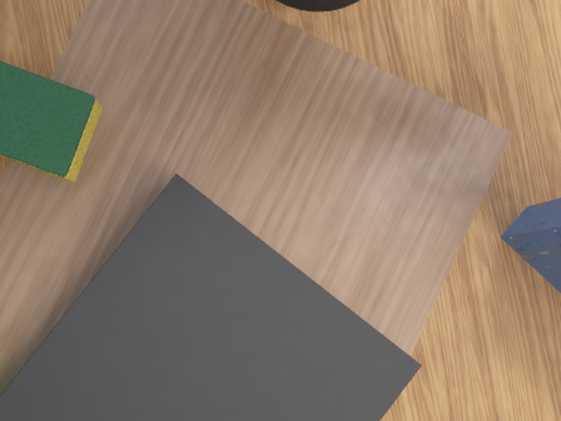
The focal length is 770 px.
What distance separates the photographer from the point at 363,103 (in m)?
0.67

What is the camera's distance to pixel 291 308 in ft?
2.01

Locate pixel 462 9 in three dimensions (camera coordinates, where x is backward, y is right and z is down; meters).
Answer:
(-0.685, 0.159, -0.174)

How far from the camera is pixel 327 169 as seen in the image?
0.66 m

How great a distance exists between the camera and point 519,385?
65.7cm

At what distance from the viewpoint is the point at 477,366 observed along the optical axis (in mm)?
656

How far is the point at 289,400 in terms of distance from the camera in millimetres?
605

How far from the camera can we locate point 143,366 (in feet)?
1.97

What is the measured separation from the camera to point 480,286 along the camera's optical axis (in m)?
0.66

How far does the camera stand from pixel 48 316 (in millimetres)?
636

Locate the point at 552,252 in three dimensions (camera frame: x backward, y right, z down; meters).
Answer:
(-0.599, 0.211, 0.033)

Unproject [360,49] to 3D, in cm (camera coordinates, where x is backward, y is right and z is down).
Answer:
(-67.5, 6.9, -13.8)
